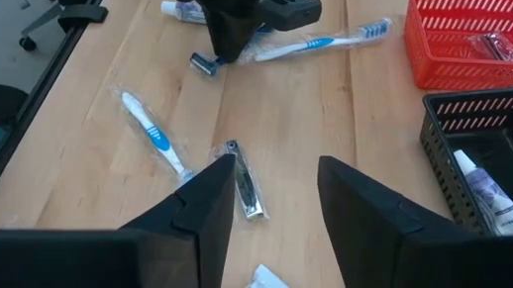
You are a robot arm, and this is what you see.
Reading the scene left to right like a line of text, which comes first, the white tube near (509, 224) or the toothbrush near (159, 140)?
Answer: the toothbrush
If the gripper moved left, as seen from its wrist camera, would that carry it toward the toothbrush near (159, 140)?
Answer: yes
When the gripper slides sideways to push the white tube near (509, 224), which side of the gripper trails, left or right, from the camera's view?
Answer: left
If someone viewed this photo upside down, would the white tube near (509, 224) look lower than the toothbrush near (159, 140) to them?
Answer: no
